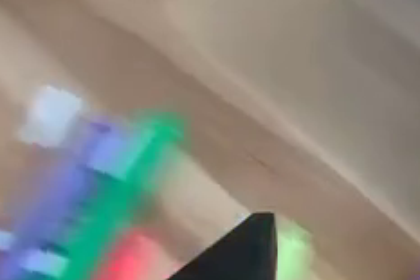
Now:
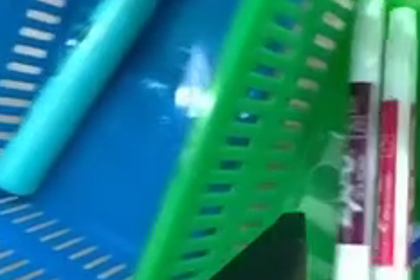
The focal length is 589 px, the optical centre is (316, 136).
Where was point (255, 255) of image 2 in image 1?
on the gripper
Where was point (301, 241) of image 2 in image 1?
on the gripper
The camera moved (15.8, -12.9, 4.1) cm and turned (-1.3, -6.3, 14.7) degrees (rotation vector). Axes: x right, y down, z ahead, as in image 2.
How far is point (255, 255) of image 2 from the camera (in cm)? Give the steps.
In image 1: it moves with the camera, so can't triangulate
Depth by eye: about 8.6 cm
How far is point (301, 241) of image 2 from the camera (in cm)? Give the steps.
In image 1: it moves with the camera, so can't triangulate
Depth by eye: about 9.2 cm
